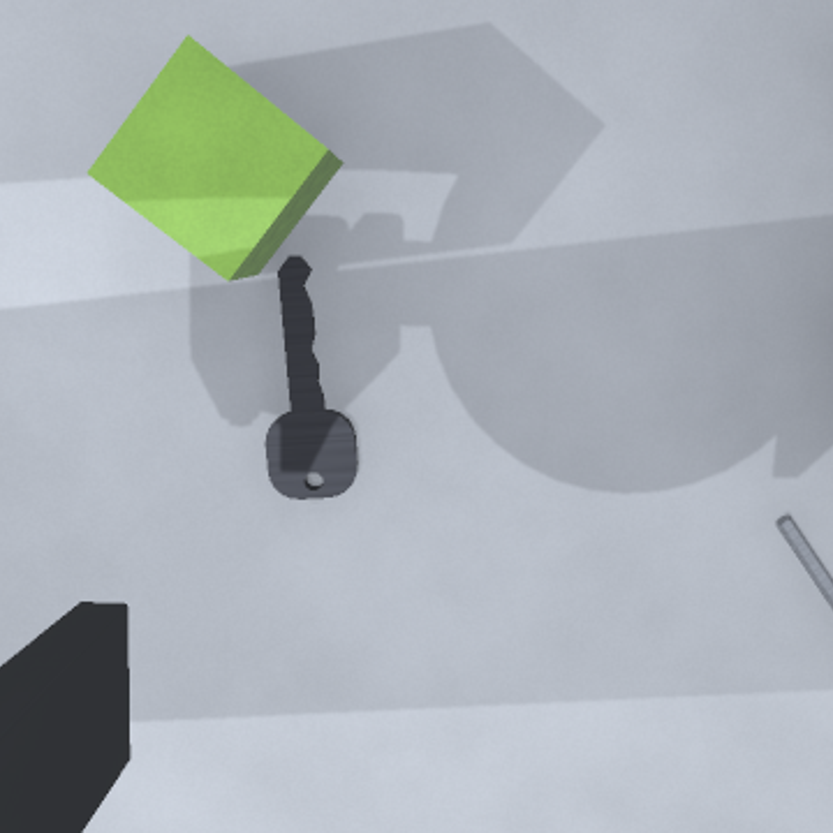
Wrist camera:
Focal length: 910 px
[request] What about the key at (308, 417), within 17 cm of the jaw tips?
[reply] yes
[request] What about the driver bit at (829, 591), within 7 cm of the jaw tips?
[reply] no
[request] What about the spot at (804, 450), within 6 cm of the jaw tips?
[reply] no
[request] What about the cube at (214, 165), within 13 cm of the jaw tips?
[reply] yes
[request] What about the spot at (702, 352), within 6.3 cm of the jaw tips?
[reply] no
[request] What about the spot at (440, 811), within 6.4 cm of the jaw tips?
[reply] no
